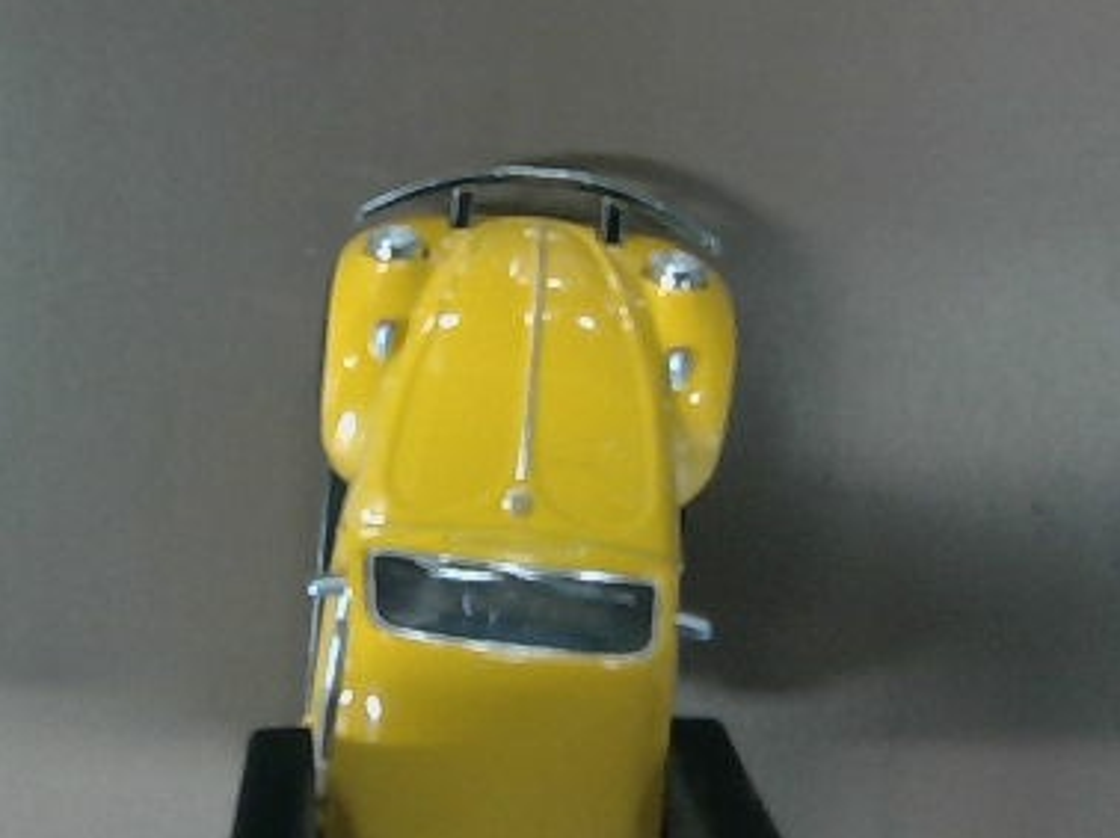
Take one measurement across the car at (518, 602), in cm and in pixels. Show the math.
Real size ≈ 4.1 cm
Opposite edges: (311, 592), (678, 610)
Size in the image = √((678 - 311)² + (610 - 592)²) = 367 px
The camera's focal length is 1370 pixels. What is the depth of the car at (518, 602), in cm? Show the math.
Distance = focal length × real size / size in the image = 1370 × 4.1 / 367 = 15.3 cm
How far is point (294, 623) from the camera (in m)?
0.185
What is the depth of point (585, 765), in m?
0.141
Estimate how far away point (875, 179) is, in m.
0.175
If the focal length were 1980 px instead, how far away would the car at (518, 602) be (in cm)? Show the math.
Distance = focal length × real size / size in the image = 1980 × 4.1 / 367 = 22.1 cm
